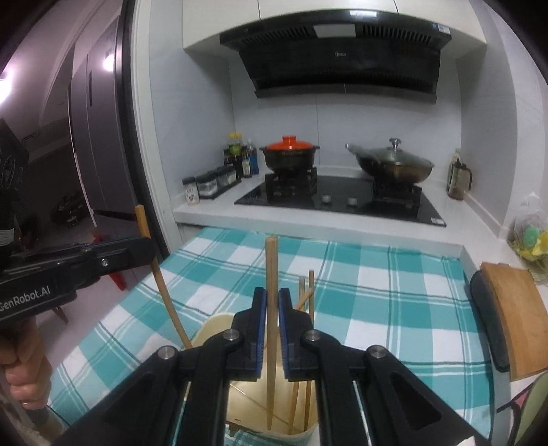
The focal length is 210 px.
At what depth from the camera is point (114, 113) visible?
1.934 ft

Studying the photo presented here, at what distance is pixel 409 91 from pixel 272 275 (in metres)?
1.027

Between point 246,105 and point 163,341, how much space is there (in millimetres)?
1160

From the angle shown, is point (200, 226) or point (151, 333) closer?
point (151, 333)

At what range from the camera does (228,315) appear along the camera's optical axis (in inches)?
10.05

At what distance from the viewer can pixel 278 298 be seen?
4.81 inches

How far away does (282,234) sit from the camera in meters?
0.635

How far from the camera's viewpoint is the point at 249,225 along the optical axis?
0.670 metres

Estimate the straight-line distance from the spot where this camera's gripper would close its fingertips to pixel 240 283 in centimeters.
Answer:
36.5

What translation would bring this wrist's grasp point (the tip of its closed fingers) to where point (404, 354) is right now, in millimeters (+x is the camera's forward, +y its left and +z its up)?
(138, -230, -165)

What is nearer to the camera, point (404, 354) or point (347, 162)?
point (404, 354)

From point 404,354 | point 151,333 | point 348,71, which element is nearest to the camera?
point 404,354

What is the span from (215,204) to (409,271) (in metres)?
0.695

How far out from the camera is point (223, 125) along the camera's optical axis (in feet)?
3.270

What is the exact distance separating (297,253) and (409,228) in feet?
1.117

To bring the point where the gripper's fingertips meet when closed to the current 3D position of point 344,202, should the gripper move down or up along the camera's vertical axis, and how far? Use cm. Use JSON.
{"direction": "up", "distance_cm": 15.8}

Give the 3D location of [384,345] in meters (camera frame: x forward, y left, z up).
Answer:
(0.293, -0.199, -0.189)

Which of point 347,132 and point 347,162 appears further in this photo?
point 347,162

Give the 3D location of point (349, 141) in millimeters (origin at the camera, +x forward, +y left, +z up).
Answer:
(921, -393, 476)

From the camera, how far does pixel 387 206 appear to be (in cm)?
63.2

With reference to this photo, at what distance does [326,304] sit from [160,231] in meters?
0.693

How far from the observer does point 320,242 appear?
1.929 feet

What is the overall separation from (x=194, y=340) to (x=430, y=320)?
425 mm

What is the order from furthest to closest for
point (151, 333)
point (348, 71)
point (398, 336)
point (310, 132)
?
point (310, 132)
point (348, 71)
point (151, 333)
point (398, 336)

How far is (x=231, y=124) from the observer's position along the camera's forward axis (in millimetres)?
1057

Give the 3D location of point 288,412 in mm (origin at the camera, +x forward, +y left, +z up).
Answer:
(211, -25, -238)

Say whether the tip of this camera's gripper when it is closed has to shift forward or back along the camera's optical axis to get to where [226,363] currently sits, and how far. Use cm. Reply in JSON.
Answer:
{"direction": "back", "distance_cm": 5.6}
